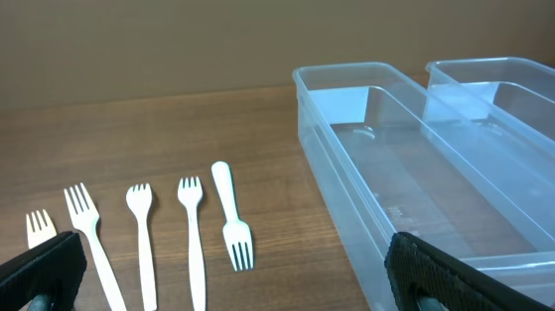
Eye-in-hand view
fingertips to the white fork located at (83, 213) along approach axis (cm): 20.9
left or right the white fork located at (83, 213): left
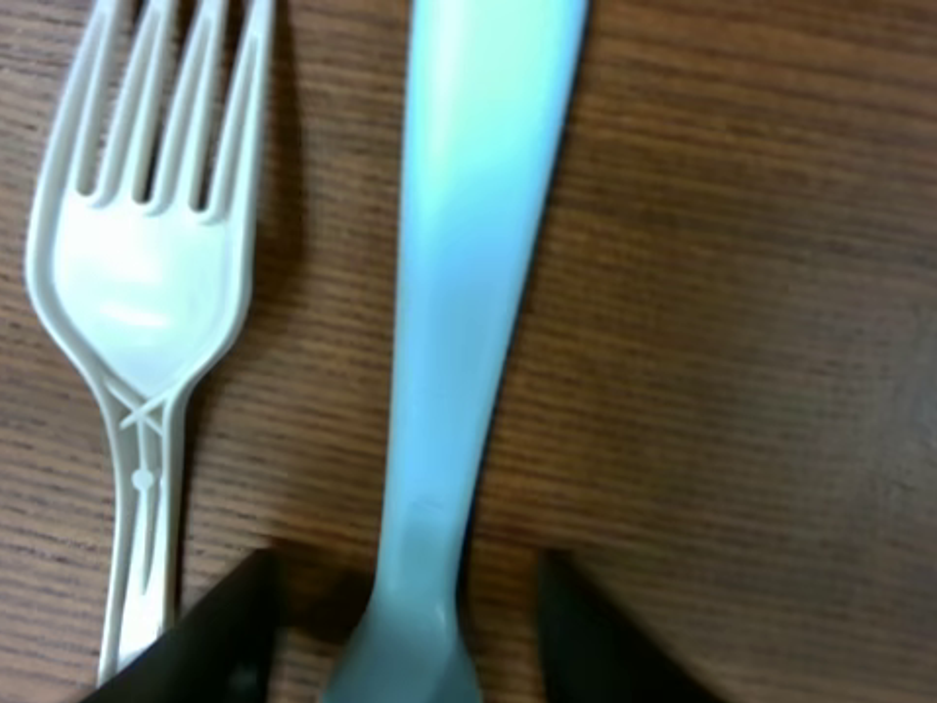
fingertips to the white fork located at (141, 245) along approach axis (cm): 0.8
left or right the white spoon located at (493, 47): right
